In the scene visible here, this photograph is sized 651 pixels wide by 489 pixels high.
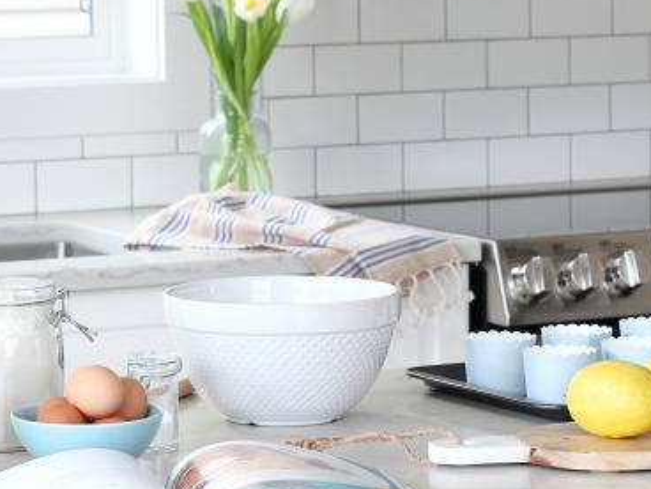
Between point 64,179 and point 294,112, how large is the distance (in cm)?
49

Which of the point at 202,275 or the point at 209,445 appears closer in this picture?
the point at 209,445

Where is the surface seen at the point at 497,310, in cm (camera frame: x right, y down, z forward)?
(29, 11, 345)

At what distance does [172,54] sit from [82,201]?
1.09 ft

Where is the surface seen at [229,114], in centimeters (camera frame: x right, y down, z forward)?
(-18, -24, 378)

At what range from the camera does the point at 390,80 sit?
13.7 ft

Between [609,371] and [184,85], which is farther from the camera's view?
[184,85]

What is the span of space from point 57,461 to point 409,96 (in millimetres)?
2610

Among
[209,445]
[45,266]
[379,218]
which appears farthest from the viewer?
[379,218]

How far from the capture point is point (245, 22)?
12.2 feet

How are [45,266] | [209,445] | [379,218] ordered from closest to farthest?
[209,445] → [45,266] → [379,218]

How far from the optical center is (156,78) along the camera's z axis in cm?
398

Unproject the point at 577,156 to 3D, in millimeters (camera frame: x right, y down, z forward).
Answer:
(542, -189, 4371)

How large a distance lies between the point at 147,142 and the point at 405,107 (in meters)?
0.56

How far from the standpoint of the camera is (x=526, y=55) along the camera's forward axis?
4.29 m

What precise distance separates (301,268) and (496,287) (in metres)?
0.35

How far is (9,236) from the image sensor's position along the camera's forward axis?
3.80 m

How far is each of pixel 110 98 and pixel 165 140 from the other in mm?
141

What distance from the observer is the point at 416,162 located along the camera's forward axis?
4233mm

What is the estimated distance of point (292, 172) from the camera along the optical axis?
412 cm

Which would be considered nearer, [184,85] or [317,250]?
[317,250]

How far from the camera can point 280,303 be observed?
2.11 metres

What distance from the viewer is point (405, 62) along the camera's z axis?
4181 millimetres
